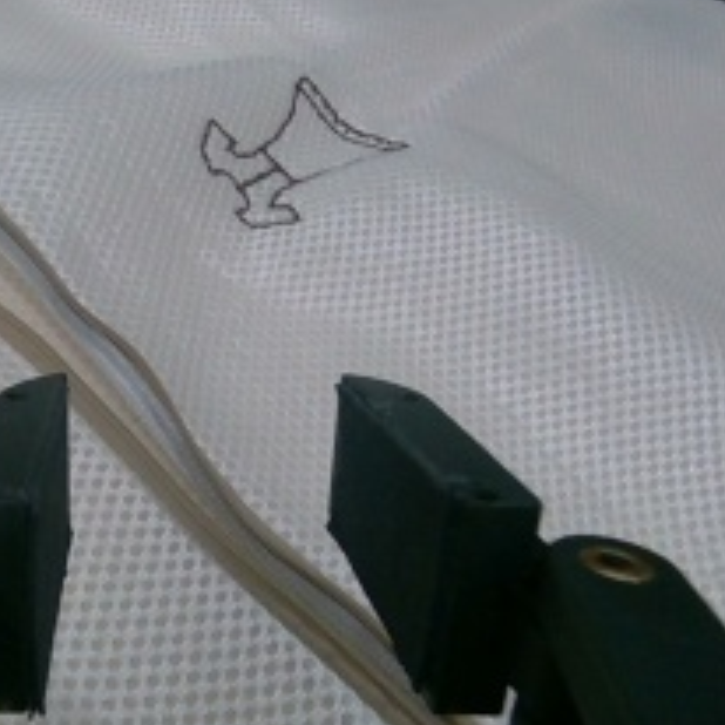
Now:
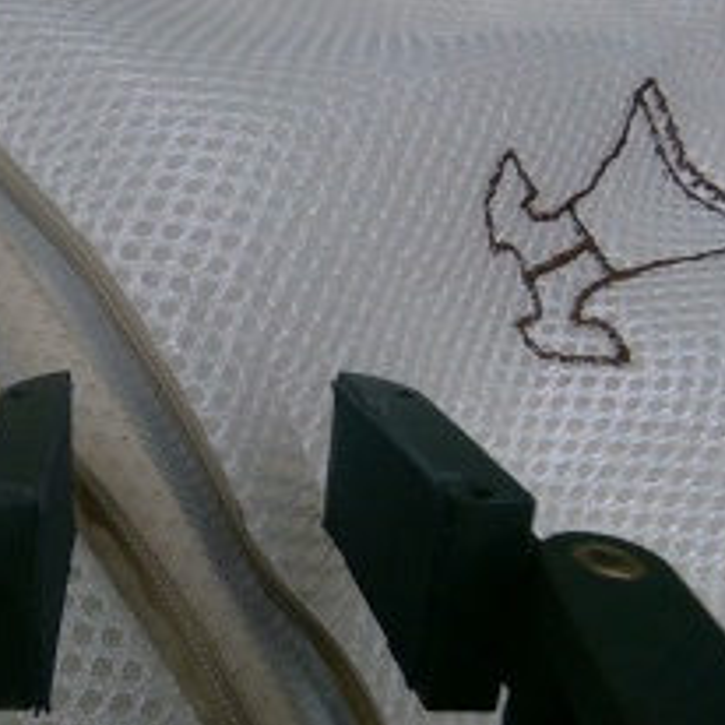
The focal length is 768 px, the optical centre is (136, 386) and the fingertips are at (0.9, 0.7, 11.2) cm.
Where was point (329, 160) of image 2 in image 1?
[107, 141]
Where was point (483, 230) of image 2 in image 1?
[202, 162]
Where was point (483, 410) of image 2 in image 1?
[217, 253]
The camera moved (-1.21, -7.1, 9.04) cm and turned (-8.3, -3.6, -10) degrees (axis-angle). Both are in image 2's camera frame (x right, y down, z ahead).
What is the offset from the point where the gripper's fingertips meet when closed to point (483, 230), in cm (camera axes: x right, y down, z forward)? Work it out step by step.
Same point in image 1: (202, 162)
Lens distortion: small
Corrected for the turn = (202, 162) rotated by (8.3, 3.6, 10) degrees = (306, 53)
Parallax in x = 306 - 483 = -177 px
Pixels from centre = 306 - 136 = 170 px
Depth = (focal length * move right - pixels from centre * move ahead) / parallax = (768 * (-1.21) - 170 * 9.04) / (-177) = (-929.28 - 1536.8) / (-177) = -2466.08 / (-177) = 13.9 cm
Right of the camera = (x - centre x) * depth / focal length = (483 - 136) * 13.9 / 768 = 6.3 cm
Down from the camera = (y - centre y) * depth / focal length = (230 - 386) * 13.9 / 768 = -2.8 cm
From the fingertips = (right, down, depth) - fingertips = (6.3, -2.8, 13.9) - (0.9, 0.7, 11.2) = (5.4, -3.5, 2.7) cm
Between the fingers? no
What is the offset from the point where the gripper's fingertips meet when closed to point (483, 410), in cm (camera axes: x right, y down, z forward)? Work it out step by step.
Same point in image 1: (217, 253)
Lens distortion: small
Corrected for the turn = (217, 253) rotated by (8.3, 3.6, 10) degrees = (303, 155)
Parallax in y = 155 - 410 = -255 px
Pixels from centre = 155 - 386 = -231 px
Depth = (focal length * move down - pixels from centre * move ahead) / parallax = (768 * (-7.1) - (-231) * 9.04) / (-255) = (-5452.8 - (-2088.24)) / (-255) = -3364.56 / (-255) = 13.2 cm
Right of the camera = (x - centre x) * depth / focal length = (483 - 136) * 13.2 / 768 = 6.0 cm
Down from the camera = (y - centre y) * depth / focal length = (410 - 386) * 13.2 / 768 = 0.4 cm
From the fingertips = (right, down, depth) - fingertips = (6.0, 0.4, 13.2) - (0.9, 0.7, 11.2) = (5.1, -0.3, 2.0) cm
Between the fingers? no
